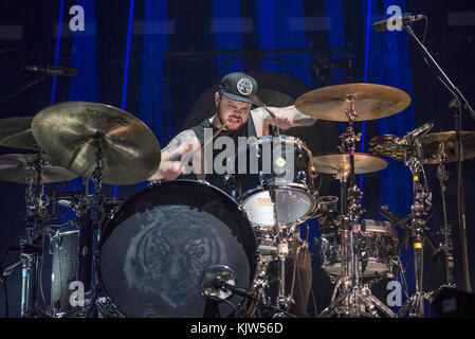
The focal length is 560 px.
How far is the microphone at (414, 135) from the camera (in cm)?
425.6
